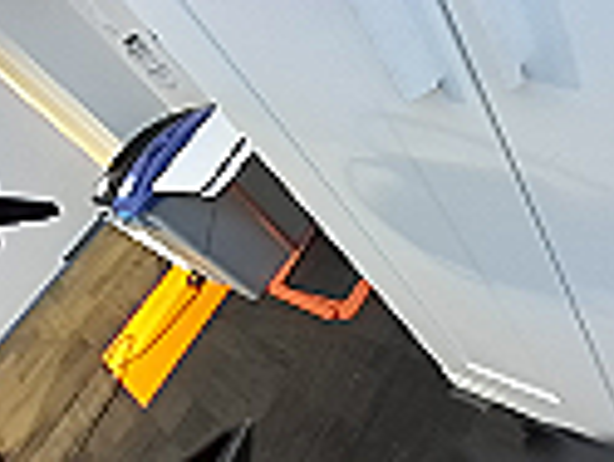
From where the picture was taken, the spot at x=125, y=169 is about 1609 mm away.
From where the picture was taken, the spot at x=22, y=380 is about 2369 mm away.
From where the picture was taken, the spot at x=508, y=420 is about 939 mm away.
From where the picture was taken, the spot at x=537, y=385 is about 759 mm away.
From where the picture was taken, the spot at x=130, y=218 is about 1442 mm away.
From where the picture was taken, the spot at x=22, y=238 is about 1829 mm away.
